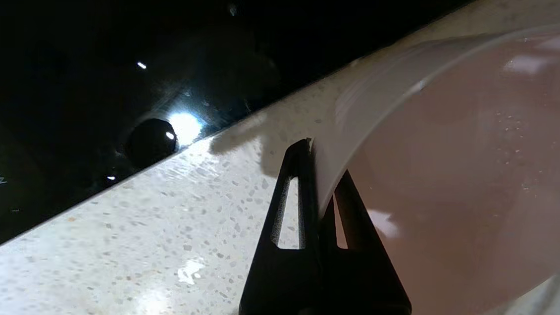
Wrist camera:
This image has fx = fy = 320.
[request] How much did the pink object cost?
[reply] The photo can't tell us what it cost.
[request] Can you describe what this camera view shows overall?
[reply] A black gripper reaches in from the bottom of the view, right beside a large, smooth, pale pink rounded object. Beneath them is a pale speckled surface, next to a dark, glossy area with bright reflections.
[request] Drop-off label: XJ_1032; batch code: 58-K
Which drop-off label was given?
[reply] XJ_1032
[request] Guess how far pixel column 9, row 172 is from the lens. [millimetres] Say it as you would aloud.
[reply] one hundred eighty-four millimetres
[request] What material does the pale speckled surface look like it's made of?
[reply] It looks like stone or a stone-like composite.
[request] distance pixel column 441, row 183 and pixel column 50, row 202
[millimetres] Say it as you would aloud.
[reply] two hundred thirty millimetres
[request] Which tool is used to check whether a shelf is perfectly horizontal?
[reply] A spirit level
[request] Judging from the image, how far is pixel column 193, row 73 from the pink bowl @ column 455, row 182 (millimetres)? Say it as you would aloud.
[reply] one hundred fifty-four millimetres
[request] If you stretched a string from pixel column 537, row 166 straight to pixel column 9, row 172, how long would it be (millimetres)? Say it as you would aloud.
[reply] two hundred eighty-six millimetres
